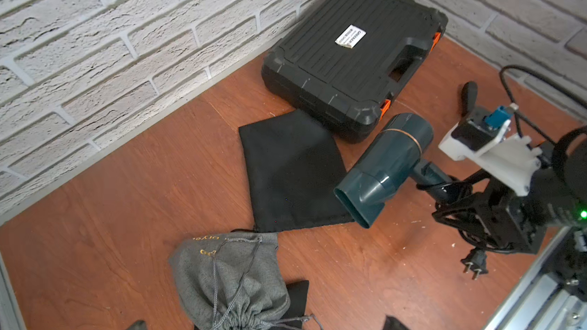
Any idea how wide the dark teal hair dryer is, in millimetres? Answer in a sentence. In reality, the dark teal hair dryer is 66 mm wide.
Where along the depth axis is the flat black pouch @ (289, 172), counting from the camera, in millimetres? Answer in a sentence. The flat black pouch @ (289, 172) is at a depth of 495 mm.
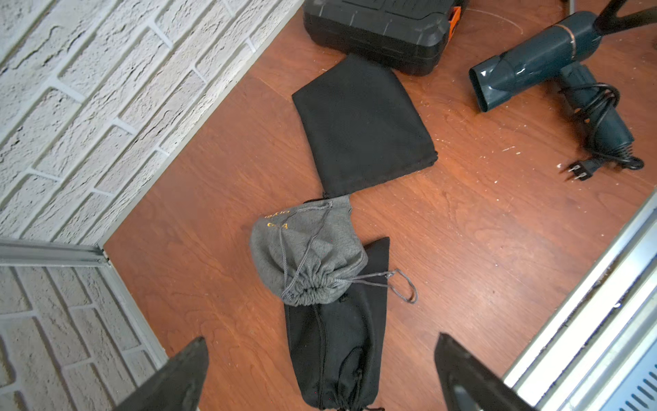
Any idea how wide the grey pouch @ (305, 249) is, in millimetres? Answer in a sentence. In reality, the grey pouch @ (305, 249) is 140 mm wide.
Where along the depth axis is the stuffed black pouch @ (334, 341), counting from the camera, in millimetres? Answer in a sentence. The stuffed black pouch @ (334, 341) is at a depth of 306 mm.
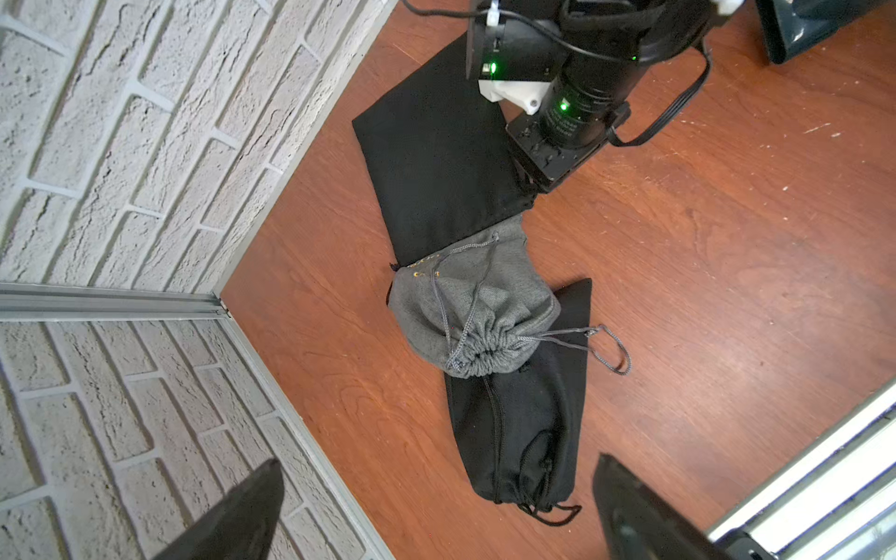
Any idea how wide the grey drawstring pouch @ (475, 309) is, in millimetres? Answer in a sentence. In reality, the grey drawstring pouch @ (475, 309) is 172 mm wide.
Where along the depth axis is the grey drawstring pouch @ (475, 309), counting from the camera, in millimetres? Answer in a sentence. The grey drawstring pouch @ (475, 309) is at a depth of 333 mm.
